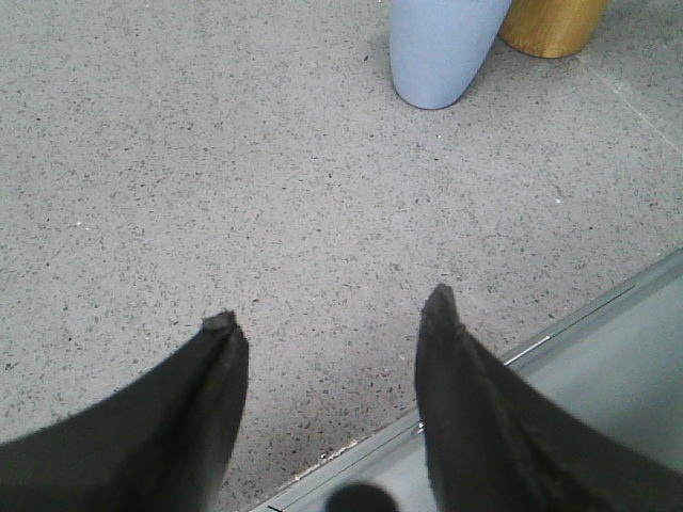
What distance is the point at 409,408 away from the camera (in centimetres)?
28.7

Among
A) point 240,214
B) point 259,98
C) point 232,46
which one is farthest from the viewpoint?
point 232,46

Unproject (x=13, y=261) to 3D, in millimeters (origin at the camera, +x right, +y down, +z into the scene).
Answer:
(-201, 18, 322)

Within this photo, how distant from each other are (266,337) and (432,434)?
206mm

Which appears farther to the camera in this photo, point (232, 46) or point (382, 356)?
point (232, 46)

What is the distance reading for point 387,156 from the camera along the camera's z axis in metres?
0.372

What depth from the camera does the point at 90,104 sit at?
1.272ft

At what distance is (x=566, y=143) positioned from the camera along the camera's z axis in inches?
15.05

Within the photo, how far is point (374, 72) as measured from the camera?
41.3 centimetres

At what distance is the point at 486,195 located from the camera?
1.175 feet

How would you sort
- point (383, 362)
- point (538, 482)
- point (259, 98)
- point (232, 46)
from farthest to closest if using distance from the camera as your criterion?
point (232, 46)
point (259, 98)
point (383, 362)
point (538, 482)

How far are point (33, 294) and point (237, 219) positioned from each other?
0.126m

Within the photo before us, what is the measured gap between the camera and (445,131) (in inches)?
15.16

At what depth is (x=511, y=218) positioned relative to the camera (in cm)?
35.0

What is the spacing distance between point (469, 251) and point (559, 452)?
273mm

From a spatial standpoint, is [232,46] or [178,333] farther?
[232,46]

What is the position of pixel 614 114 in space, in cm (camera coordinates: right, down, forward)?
(20.5, -8.9, 39.8)

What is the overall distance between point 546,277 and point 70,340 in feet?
0.936

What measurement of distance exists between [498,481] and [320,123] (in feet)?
1.088

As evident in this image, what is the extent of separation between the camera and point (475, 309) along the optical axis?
1.039ft

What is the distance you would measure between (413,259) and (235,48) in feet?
0.751

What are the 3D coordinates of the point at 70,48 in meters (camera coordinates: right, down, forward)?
(-0.213, -0.145, 0.415)

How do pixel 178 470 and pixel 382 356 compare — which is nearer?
pixel 178 470
